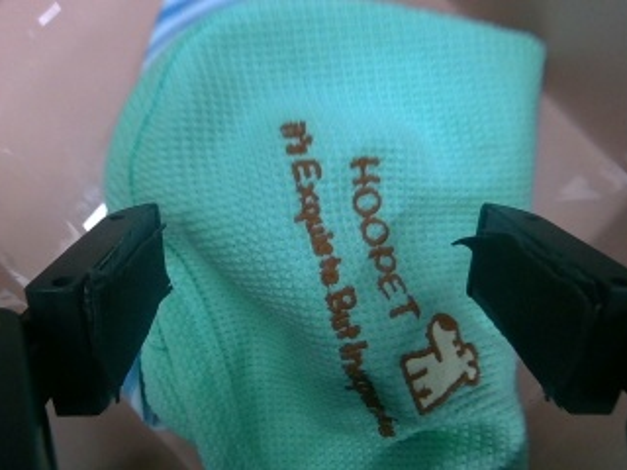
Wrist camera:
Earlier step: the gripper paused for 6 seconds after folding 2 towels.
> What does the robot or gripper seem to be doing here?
It seems to be getting ready to pick up or handle the item lying between its jaws.
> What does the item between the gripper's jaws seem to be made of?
It seems to be made of soft, textured woven or knitted fabric.
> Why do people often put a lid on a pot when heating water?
A lid keeps heat and steam in, so the water boils faster.
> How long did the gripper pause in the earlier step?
6 seconds
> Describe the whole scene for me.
A mint-green piece of fabric with brown embroidered lettering and a small animal design lies on a shiny, pinkish-brown surface. Some blue and white striped material shows at its left edge. Two black gripper jaws reach in from the left and right sides.
> Could you figure out which of the spot at <257, 435> and the spot at <498, 279> is farther away? Return JSON.
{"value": "spot at <257, 435>"}
